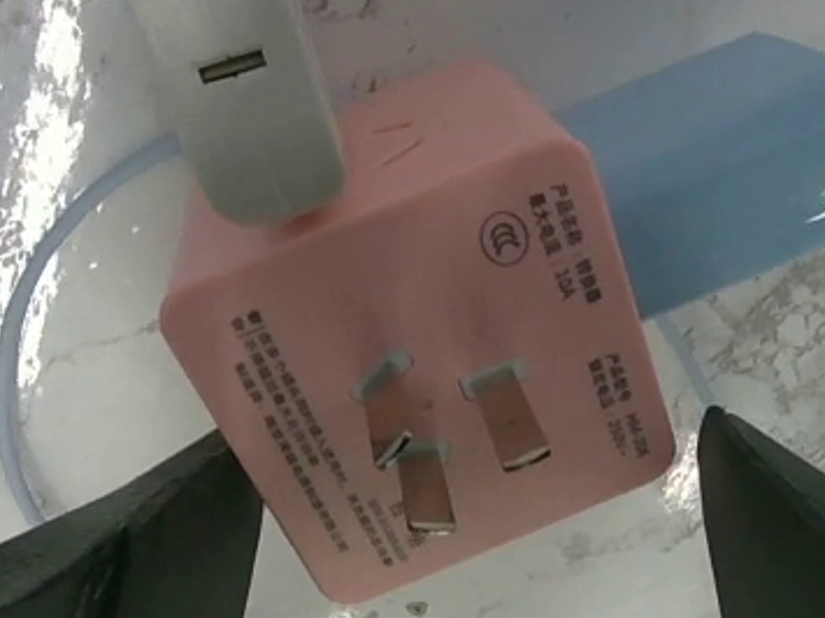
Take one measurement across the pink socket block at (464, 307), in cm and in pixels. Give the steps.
Real span: about 5.7 cm
Endpoints: (214, 418), (616, 241)
Apparent span = sqrt((616 - 214)^2 + (418 - 241)^2) = 439 px
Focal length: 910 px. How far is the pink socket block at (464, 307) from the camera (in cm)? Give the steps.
Depth = focal length * real span / apparent span = 910 * 5.7 / 439 = 11.8 cm
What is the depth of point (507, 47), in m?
0.170
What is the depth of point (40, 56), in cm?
15.3
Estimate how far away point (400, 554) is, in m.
0.134
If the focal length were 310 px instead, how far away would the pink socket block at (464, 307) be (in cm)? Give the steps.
Depth = focal length * real span / apparent span = 310 * 5.7 / 439 = 4.0 cm
